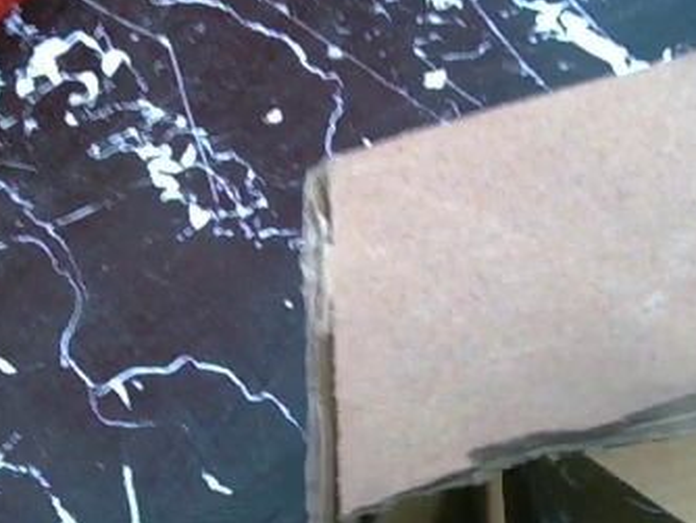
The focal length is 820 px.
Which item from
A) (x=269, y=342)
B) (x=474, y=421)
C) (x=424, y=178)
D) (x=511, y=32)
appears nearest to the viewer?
(x=474, y=421)

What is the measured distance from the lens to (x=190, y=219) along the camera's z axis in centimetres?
23.6

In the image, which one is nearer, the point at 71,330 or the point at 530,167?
the point at 530,167

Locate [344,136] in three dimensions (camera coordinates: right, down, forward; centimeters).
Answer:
(0.0, -3.5, 23.0)

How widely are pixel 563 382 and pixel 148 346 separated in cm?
16.6

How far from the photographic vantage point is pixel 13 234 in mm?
260

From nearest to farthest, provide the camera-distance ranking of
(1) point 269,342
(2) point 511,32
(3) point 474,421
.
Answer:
(3) point 474,421 → (1) point 269,342 → (2) point 511,32

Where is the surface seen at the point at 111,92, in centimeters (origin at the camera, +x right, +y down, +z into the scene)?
(-7.5, -5.4, 27.6)

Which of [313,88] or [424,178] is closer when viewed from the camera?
[424,178]

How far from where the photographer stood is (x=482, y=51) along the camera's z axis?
0.742 ft

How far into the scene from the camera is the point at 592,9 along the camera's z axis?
0.719 ft

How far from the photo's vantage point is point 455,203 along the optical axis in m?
0.086

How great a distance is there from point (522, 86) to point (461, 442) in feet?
0.535

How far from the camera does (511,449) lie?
6.7 centimetres

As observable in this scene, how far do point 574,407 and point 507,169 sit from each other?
0.030 meters

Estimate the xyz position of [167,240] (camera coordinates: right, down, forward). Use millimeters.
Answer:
(-49, -6, 235)

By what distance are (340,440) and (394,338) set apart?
0.036ft

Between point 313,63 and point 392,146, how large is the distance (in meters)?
0.160

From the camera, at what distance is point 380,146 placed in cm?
9.7

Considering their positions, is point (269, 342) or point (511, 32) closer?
point (269, 342)

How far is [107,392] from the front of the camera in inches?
8.53

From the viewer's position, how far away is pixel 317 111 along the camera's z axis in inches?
9.38
